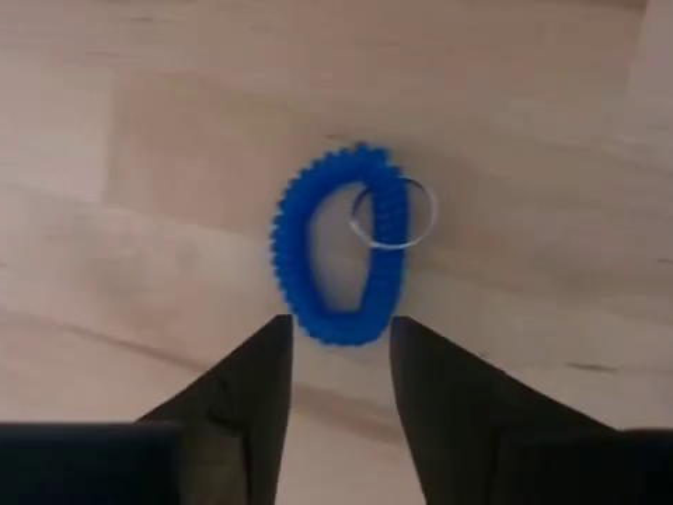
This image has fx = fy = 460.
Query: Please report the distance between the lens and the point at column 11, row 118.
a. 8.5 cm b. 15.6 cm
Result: b
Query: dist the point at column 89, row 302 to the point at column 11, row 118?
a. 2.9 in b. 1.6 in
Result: a
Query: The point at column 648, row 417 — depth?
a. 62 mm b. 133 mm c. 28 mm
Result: b
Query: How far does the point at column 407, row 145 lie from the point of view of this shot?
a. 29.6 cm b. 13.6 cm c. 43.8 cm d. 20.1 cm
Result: b
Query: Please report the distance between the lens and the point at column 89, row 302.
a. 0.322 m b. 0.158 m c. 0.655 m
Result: b
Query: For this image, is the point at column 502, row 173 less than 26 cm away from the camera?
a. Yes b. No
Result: a
